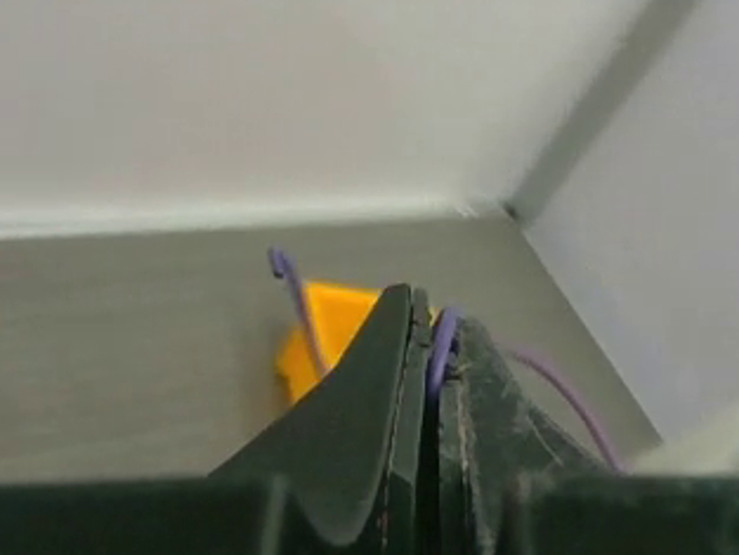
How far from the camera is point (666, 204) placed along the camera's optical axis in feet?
3.508

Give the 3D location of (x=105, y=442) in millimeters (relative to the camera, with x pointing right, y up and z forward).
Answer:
(-190, -119, 772)

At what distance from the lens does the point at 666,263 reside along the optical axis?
1.075 meters

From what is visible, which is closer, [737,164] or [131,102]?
[131,102]

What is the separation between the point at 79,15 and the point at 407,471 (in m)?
0.726

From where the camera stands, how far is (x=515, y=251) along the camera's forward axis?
3.803ft

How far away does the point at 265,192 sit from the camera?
1.003 metres

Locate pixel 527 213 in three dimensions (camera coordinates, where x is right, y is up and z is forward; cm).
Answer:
(19.3, 7.8, 121.9)

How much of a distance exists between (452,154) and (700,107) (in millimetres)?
267

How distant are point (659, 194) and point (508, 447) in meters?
1.038

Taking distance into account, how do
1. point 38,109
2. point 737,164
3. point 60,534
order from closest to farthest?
point 60,534, point 38,109, point 737,164

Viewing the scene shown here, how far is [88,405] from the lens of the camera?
0.788 meters

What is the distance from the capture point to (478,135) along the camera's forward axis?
109.6 centimetres

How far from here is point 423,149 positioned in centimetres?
107.2

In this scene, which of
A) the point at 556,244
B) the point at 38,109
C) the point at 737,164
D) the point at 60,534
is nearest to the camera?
the point at 60,534

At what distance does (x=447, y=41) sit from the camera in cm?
95.5

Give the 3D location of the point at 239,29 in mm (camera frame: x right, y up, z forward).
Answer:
(-104, 202, 827)

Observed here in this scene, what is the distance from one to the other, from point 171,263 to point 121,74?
0.602 feet

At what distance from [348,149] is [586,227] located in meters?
0.318

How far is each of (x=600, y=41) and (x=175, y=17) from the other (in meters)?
0.487

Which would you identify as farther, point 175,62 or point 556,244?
point 556,244

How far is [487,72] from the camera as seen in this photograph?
1.017 meters
